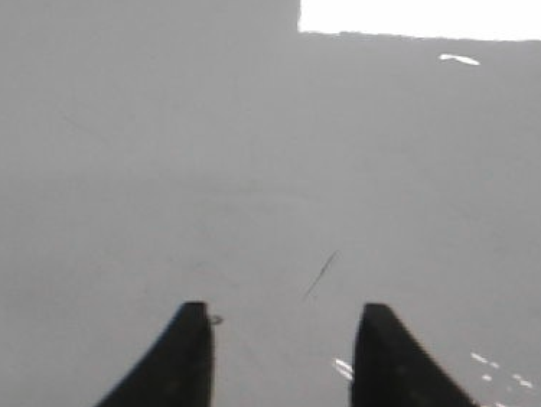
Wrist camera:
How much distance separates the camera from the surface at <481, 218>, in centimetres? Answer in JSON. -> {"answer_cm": 21.7}
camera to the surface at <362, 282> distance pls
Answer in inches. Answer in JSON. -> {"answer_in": 8.4}
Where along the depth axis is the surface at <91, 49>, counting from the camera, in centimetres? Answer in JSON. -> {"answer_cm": 21.9}
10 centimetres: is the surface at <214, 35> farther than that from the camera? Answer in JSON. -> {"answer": true}
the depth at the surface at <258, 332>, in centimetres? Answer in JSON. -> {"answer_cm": 21.3}
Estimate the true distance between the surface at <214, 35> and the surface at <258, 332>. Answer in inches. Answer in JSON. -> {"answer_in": 3.6}
